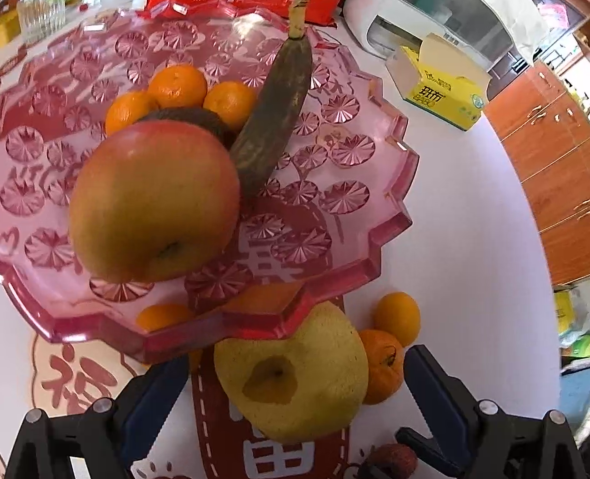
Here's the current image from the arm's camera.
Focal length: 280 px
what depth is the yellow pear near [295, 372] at about 0.094 m
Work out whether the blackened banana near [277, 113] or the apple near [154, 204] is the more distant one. the blackened banana
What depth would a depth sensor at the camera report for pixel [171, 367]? about 0.088 m
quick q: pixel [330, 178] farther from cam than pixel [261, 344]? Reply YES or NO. YES
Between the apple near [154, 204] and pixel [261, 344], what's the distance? about 0.063 m
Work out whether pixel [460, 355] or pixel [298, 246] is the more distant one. pixel [460, 355]
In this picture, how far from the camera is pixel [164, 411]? about 0.078 m
